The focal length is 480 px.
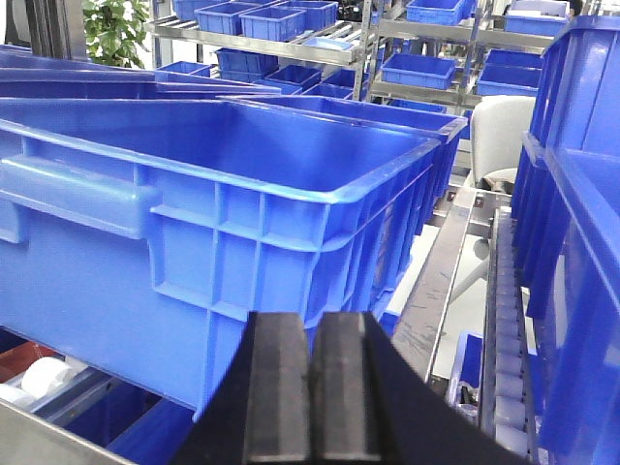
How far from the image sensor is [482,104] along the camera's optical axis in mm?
1463

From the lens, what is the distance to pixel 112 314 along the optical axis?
0.314 m

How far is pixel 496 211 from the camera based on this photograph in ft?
3.260

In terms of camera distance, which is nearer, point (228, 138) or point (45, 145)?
point (45, 145)

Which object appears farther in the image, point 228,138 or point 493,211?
point 493,211

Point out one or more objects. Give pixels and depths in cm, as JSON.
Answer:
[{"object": "empty blue bin", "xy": [193, 224], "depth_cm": 26.6}]

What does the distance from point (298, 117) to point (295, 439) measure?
0.597 m

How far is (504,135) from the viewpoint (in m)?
1.481

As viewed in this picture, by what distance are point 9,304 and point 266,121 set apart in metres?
0.405

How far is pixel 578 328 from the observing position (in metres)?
0.273

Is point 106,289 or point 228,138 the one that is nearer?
point 106,289

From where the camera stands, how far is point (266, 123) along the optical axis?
2.185 ft

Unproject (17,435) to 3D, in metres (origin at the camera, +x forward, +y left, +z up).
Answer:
(0.272, 0.166, -0.125)

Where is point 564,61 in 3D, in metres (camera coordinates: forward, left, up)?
(0.587, -0.308, 0.187)

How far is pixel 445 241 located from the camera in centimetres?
67.9

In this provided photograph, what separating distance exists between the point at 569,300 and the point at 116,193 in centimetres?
28.8

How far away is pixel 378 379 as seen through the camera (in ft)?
0.278

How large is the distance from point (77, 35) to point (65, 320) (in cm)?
85.9
